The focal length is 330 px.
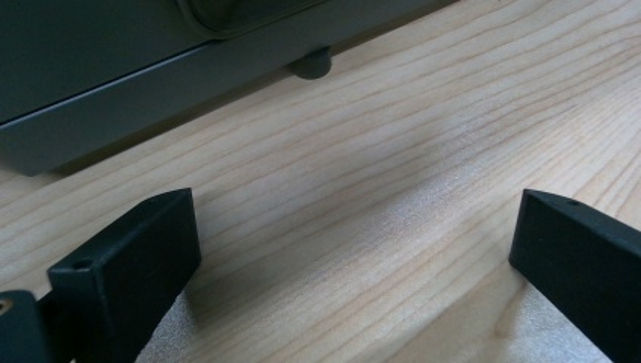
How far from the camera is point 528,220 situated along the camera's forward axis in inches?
3.42

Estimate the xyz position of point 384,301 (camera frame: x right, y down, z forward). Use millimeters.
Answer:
(24, 44, 121)

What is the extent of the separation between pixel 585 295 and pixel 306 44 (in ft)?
0.424

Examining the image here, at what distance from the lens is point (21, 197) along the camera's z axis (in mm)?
135

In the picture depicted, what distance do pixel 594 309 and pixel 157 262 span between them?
9.8 centimetres

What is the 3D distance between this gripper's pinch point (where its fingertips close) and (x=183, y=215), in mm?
53

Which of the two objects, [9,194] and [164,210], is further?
[9,194]

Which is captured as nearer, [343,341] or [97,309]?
[97,309]

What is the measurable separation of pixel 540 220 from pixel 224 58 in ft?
0.387

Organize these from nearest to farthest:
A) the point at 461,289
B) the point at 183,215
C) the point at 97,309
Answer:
the point at 97,309, the point at 183,215, the point at 461,289

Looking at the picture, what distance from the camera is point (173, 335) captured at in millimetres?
93

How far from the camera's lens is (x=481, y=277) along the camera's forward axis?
4.92 inches

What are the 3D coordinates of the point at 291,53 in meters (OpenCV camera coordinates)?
(-0.013, -0.056, 0.143)

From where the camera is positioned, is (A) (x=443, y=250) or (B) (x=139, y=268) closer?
(B) (x=139, y=268)

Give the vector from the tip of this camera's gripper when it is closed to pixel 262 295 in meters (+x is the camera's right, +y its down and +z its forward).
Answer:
(-0.031, 0.034, 0.005)

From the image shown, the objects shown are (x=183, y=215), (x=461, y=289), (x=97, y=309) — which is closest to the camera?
(x=97, y=309)

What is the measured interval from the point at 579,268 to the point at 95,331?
0.102 metres

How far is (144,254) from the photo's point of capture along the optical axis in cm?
7.0

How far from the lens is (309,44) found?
0.474 feet

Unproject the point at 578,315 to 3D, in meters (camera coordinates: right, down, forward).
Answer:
(0.060, 0.031, 0.076)

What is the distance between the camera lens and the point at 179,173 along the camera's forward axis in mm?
140

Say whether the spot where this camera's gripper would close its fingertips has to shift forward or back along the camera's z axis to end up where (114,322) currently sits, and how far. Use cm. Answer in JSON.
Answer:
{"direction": "back", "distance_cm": 5.2}

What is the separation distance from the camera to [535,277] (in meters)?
0.086

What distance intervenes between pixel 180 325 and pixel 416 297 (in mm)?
81

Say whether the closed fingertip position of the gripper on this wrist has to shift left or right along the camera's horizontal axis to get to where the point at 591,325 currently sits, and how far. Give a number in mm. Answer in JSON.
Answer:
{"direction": "right", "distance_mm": 51}

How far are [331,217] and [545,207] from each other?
0.073m

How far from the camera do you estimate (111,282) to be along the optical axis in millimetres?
61
